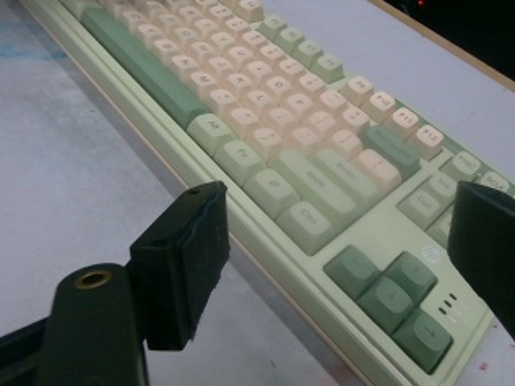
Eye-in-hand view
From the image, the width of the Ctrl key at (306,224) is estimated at 22 mm.
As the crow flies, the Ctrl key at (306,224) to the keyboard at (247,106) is 86 mm.
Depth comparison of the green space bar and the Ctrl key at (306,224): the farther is the green space bar.
